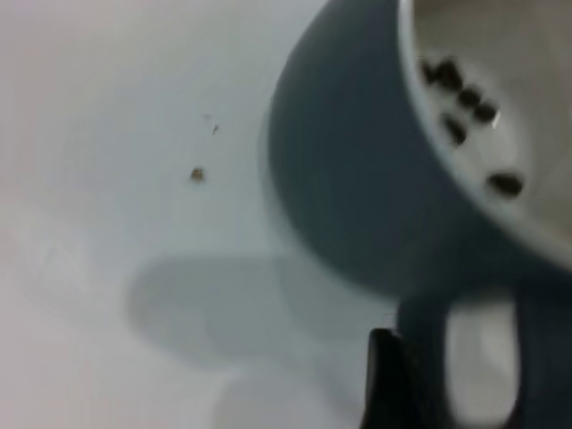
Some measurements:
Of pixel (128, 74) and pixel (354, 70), pixel (354, 70) is higher.
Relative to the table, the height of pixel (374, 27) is 2.7 inches.
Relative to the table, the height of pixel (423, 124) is 3.1 inches.
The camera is 6.6 inches above the table.
